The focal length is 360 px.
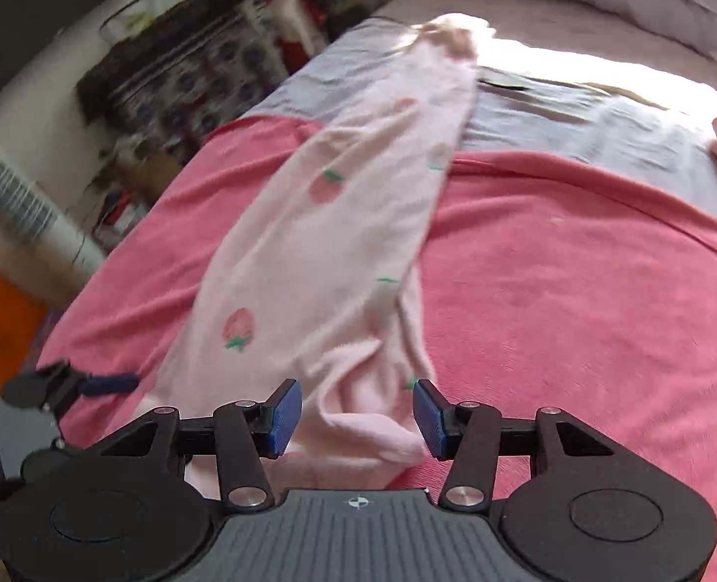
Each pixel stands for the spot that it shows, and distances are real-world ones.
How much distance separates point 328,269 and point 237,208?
0.140m

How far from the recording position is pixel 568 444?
0.243ft

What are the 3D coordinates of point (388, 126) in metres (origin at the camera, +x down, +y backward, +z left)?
(-0.160, -0.334, -0.029)

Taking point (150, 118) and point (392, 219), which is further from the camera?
point (150, 118)

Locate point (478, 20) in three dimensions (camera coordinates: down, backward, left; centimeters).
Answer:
(-40.2, -41.7, -17.8)

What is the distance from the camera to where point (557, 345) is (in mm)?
212

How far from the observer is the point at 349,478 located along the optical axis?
0.184m

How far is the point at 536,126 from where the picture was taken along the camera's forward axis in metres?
0.321

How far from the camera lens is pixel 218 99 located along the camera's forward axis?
1.170m

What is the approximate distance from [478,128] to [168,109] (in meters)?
1.129

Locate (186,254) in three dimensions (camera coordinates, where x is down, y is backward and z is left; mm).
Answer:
(-35, -327, 165)

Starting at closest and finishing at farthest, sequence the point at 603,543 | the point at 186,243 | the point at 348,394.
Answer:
the point at 603,543
the point at 348,394
the point at 186,243

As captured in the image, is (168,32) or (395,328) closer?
(395,328)

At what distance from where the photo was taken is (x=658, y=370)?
0.182m

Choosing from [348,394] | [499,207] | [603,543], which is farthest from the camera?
[499,207]

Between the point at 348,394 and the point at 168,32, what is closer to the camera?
the point at 348,394

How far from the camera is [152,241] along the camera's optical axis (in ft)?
1.135

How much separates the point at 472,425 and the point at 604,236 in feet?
0.787

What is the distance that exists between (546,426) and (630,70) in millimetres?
551

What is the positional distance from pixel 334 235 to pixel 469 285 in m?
0.109

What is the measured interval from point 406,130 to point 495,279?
17.8 centimetres

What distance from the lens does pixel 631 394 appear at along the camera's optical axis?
7.12 inches

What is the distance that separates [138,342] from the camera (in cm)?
28.8
